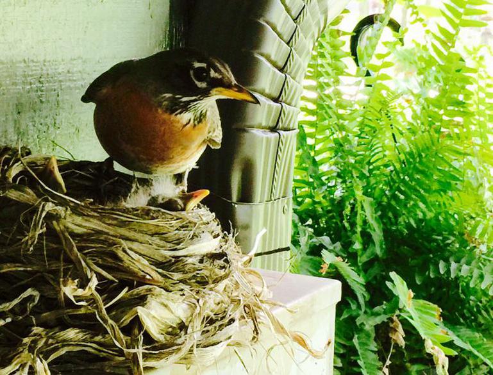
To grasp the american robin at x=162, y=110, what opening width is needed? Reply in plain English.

From the image, the width of the american robin at x=162, y=110 is estimated at 10.8cm.

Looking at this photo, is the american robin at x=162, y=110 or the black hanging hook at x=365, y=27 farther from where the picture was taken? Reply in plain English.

Comparing how far the american robin at x=162, y=110 and the black hanging hook at x=365, y=27 are from the camera, the farther is the black hanging hook.

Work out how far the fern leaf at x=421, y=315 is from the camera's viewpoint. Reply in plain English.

Along the camera's viewing axis, the fern leaf at x=421, y=315 is 109.3cm out.

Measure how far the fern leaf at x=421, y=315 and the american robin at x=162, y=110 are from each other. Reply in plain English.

Taking depth into account, the fern leaf at x=421, y=315 and the american robin at x=162, y=110 are 52.1cm apart.

